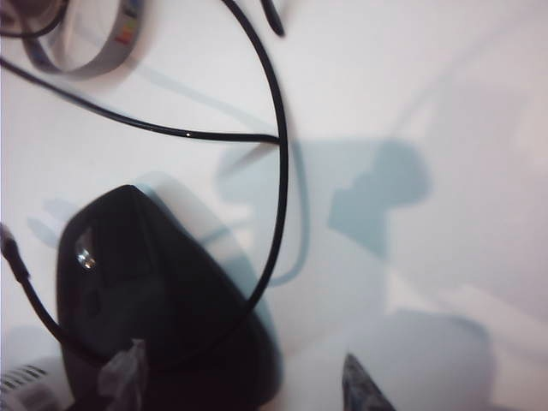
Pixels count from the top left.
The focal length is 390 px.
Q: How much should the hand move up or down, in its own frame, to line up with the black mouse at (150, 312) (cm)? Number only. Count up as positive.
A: -3.2
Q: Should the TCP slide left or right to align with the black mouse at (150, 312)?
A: left
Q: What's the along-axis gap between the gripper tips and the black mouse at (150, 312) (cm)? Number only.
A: 4.3
